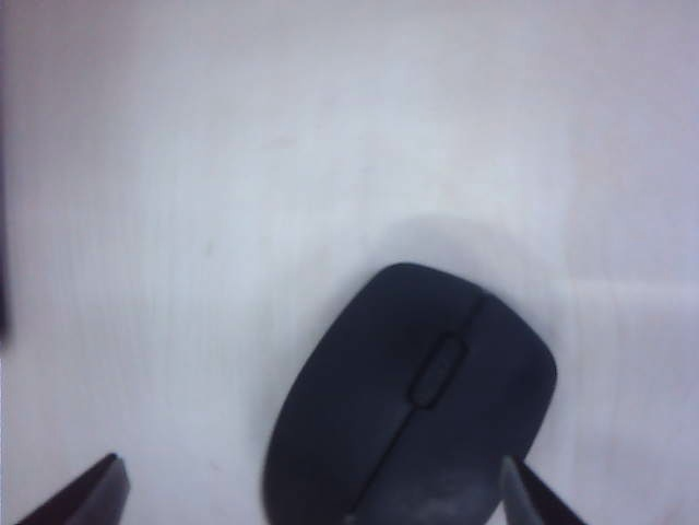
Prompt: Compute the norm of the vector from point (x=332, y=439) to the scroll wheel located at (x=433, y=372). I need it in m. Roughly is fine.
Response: 0.03 m

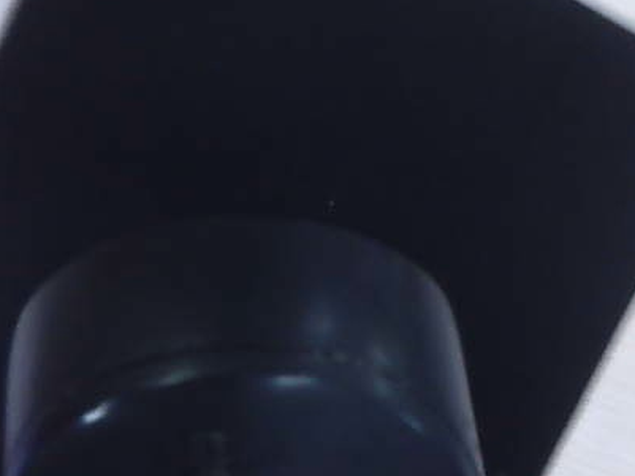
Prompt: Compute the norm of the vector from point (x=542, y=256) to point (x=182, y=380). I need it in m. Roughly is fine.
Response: 0.14 m

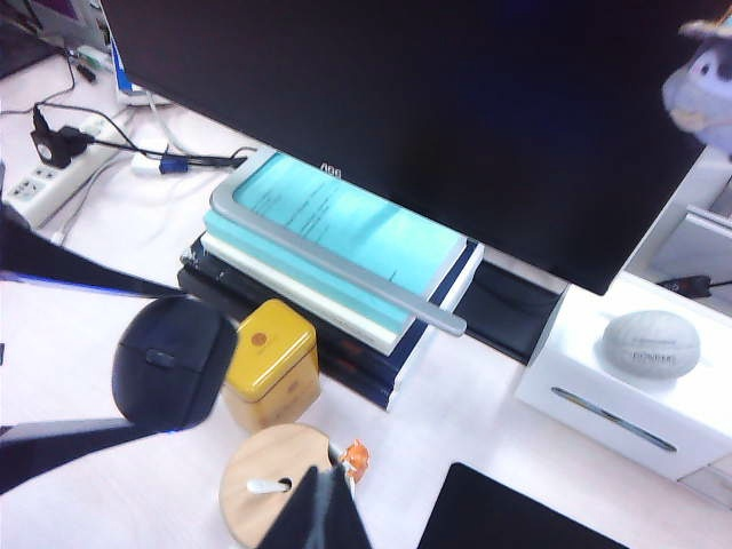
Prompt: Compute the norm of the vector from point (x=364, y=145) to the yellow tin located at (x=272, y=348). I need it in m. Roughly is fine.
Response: 0.19 m

